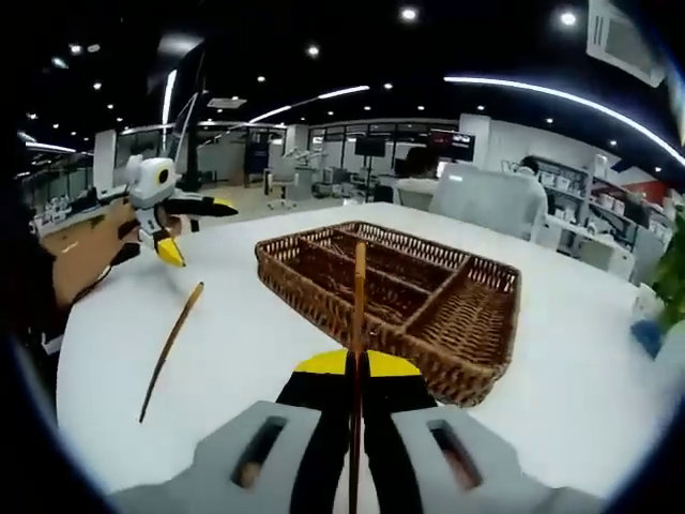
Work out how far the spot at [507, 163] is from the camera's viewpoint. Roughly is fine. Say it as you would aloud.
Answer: Three hundred forty-seven centimetres
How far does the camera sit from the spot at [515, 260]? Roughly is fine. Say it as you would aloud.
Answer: Forty-eight centimetres
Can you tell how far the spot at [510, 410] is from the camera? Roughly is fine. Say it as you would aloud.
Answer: Thirteen centimetres
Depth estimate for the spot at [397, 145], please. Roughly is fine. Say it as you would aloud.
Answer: Five hundred five centimetres
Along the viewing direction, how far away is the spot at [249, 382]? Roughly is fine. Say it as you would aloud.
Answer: Sixteen centimetres
